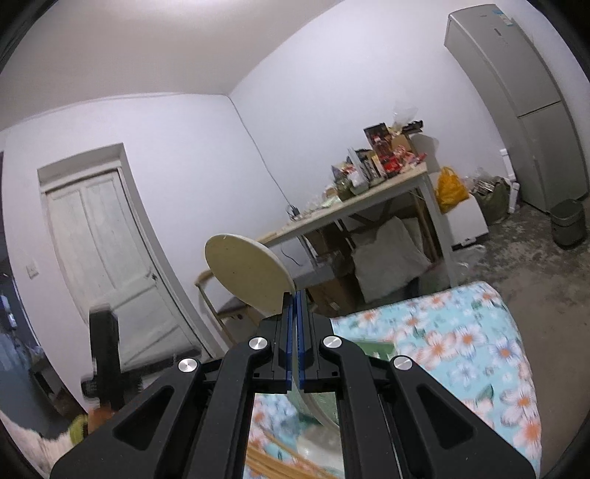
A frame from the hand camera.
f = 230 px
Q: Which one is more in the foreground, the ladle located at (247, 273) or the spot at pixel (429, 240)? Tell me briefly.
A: It's the ladle located at (247, 273).
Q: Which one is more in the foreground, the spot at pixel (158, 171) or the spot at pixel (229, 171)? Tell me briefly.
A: It's the spot at pixel (158, 171).
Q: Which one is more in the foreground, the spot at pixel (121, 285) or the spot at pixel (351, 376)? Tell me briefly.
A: It's the spot at pixel (351, 376).
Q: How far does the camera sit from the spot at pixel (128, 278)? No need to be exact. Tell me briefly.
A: I'd estimate 1.5 m.
